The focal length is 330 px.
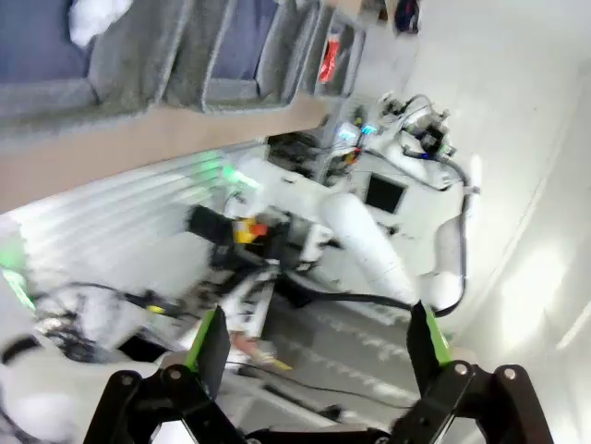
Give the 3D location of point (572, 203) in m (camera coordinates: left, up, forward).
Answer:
(-2.377, 0.209, 2.206)

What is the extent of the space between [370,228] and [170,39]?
686 mm

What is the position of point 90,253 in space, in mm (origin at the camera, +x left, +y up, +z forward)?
(395, -51, 551)

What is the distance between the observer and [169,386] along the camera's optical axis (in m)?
0.090

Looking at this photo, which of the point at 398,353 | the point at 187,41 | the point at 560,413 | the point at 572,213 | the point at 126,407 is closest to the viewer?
the point at 126,407

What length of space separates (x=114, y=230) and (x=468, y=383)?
26.05 inches

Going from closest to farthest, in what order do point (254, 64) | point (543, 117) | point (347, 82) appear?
point (254, 64) < point (347, 82) < point (543, 117)

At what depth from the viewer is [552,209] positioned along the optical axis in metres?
2.570

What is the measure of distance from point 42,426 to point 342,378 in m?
3.183

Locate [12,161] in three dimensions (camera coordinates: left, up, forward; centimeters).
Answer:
(27.5, 6.3, 23.2)

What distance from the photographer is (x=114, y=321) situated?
0.684m

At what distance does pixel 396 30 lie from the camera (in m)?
2.337

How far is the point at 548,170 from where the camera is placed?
2902mm

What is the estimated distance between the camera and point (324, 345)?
3409 millimetres

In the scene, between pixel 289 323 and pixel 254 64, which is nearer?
pixel 254 64

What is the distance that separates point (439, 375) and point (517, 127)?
3815 millimetres

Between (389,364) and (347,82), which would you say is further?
(389,364)

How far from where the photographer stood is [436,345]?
0.343 ft

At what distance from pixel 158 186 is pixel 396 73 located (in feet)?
11.068

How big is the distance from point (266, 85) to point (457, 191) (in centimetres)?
336.1

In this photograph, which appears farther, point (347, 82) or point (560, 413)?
point (560, 413)

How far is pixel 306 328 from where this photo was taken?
3568 mm

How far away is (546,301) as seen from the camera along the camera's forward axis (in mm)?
2127
